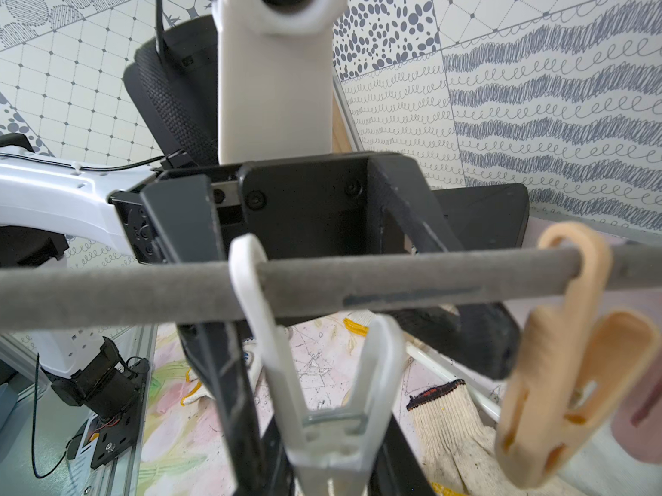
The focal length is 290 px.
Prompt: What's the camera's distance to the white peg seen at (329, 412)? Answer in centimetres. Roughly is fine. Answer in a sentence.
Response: Seen from the camera, the white peg seen at (329, 412) lies at a depth of 7 centimetres.

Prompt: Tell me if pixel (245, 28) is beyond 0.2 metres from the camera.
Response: No.

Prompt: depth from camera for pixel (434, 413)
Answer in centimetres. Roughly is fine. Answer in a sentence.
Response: The z-distance from the camera to pixel (434, 413) is 30 centimetres.

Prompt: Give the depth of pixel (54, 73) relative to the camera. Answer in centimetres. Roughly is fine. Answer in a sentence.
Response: The distance from the camera to pixel (54, 73) is 58 centimetres.

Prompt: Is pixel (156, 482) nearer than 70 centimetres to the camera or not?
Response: Yes.

